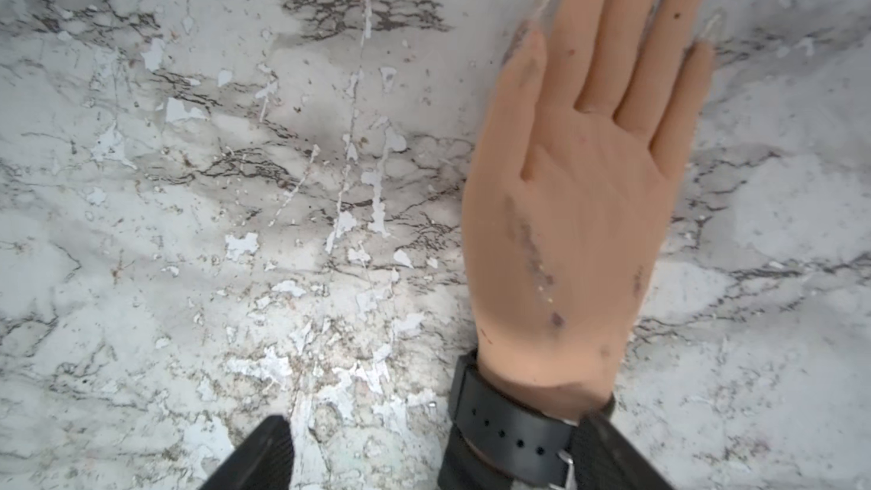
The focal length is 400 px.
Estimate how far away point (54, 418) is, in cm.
19.3
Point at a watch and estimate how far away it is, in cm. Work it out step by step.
Pixel: (523, 441)
Edges: (487, 461), (526, 407)
Size in pixels = √((526 - 487)² + (461 - 407)²) = 67 px
Actual size ≈ 2.3 cm
Distance from the camera = focal length × actual size / size in pixels = 400 × 2.3 / 67 = 13.7 cm
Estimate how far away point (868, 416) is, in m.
0.185
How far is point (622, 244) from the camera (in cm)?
14.4
